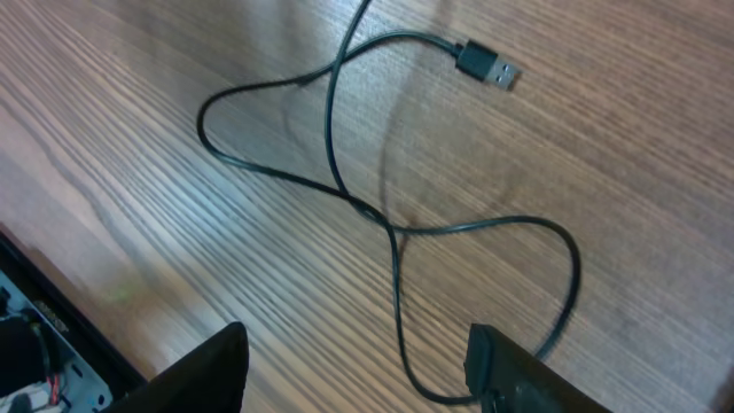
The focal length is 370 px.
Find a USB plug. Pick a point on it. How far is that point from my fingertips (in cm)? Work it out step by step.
Where the fingertips would meet: pixel (362, 342), depth ≈ 9.5 cm
USB plug: pixel (479, 62), depth ≈ 19.3 cm
Ahead = object depth − fingertip depth = 19.3 − 9.5 = 9.8 cm
Right of the fingertips ≈ 6.1 cm
Down from the fingertips ≈ -10.9 cm
Distance = √(ahead² + right² + down²) = √(9.8² + 6.1² + (-10.9)²) = 15.9 cm
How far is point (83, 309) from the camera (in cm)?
34.5
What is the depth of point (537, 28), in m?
0.184
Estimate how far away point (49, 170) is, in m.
0.339
